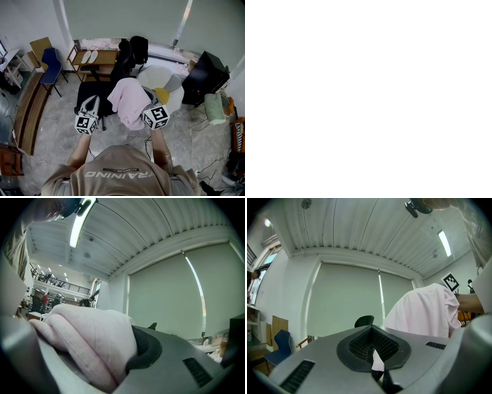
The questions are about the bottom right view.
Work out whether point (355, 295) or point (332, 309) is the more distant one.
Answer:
point (355, 295)
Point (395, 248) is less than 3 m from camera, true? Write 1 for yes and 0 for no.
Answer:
1
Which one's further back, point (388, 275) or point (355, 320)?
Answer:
point (388, 275)
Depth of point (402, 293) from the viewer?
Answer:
2.02 m
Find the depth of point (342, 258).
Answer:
1.49 m
